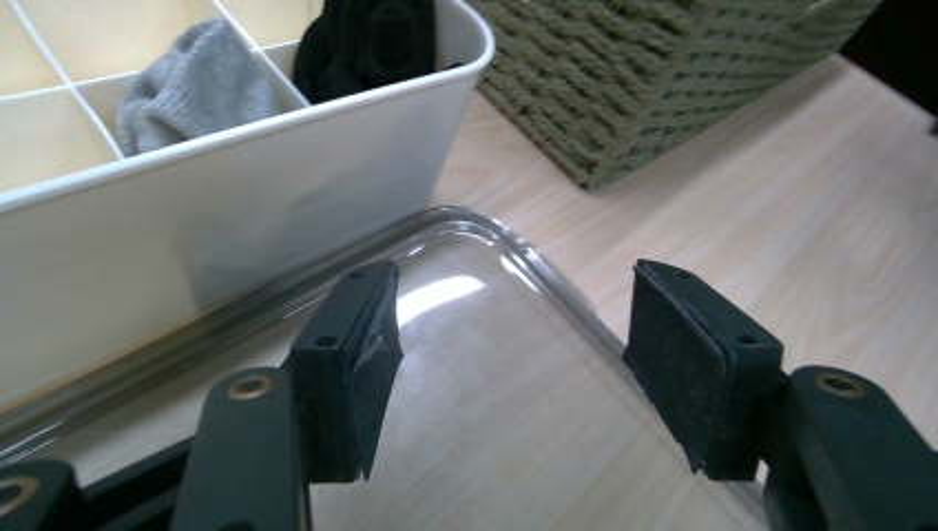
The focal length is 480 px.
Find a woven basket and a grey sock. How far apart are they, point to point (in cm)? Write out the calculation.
Woven basket: at (613, 74), depth ≈ 20.8 cm
Grey sock: at (204, 91), depth ≈ 13.1 cm
Difference across the image ≈ 14.0 cm
Depth difference = 20.8 - 13.1 = 7.7 cm
Straight-line distance = √(difference across the image² + depth difference²) = √(14.0² + 7.7²) = 16.0 cm
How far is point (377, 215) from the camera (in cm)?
18.5
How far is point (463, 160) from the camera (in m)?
0.238
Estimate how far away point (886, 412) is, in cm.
6.0
